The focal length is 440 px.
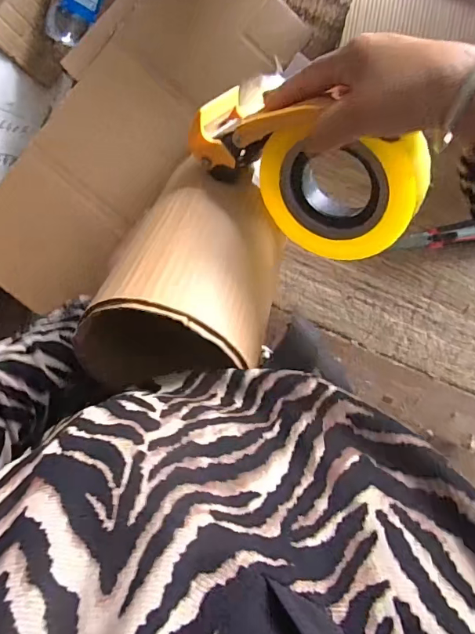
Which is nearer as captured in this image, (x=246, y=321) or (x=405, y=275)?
(x=246, y=321)

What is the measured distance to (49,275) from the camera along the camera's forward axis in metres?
0.655

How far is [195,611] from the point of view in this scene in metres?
0.152

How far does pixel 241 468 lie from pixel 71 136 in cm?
56.2

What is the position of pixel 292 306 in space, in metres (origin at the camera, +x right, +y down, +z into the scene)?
(0.086, -0.018, 0.682)

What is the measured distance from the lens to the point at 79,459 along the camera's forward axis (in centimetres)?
19.7

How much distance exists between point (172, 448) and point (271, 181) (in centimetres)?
23.2

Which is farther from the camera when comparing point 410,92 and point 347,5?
point 347,5

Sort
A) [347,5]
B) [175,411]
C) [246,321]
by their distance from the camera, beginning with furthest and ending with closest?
[347,5], [246,321], [175,411]

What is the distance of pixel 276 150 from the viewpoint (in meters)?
0.334

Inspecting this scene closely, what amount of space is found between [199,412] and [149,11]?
563 mm

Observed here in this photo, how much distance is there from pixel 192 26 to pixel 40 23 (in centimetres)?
22.9

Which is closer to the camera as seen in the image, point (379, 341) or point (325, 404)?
point (325, 404)

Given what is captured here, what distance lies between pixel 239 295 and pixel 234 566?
17.4 cm

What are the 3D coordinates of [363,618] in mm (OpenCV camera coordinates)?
(44, 106, 166)

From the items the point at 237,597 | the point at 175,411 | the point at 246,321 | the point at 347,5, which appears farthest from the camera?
the point at 347,5

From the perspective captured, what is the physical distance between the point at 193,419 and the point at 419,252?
1.769 feet

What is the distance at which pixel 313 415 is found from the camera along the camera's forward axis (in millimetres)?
245

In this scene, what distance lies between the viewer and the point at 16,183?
602mm

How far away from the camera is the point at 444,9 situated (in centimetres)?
57.1

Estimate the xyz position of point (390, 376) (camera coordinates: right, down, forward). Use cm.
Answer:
(24.2, 9.2, 70.9)

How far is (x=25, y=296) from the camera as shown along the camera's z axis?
64.8 centimetres

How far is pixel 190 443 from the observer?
0.709ft
